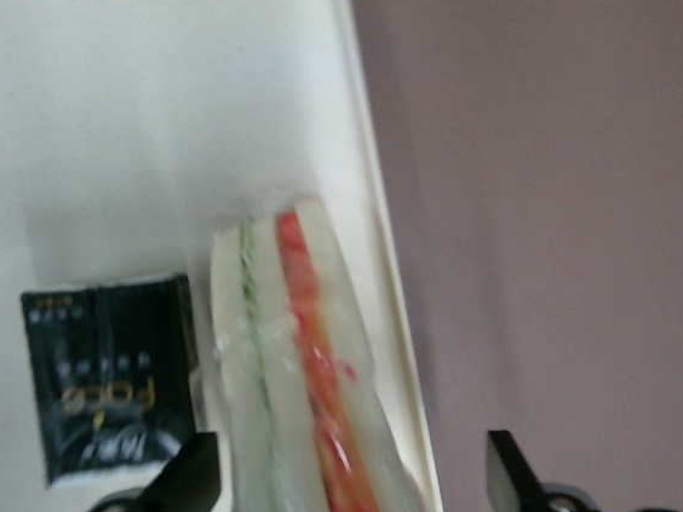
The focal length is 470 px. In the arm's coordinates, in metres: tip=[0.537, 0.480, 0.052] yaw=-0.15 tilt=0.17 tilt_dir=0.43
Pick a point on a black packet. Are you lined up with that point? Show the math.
Black packet: pixel (110, 347)
Going straight down, the gripper lands at: (357, 436)
Gap right in the image ≈ -0.087 m
Gap up in the image ≈ 0.028 m
Image right, in the arm's axes = (cos(yaw), sin(yaw)) = (cos(-0.15), sin(-0.15)) = (0.989, -0.149)
Image up, in the arm's axes = (-sin(yaw), cos(yaw)) = (0.149, 0.989)
Move = gap right × image right + gap up × image up = -0.087 × (0.989, -0.149) + 0.028 × (0.149, 0.989) = (-0.082, 0.041) m
Target = tip + move = (0.537, 0.480) + (-0.082, 0.041) = (0.455, 0.521) m
Length of the move = √((-0.082)² + 0.041²) = 0.092 m
Lined up (within 0.02 m)? 0.092 ≥ 0.02, so no
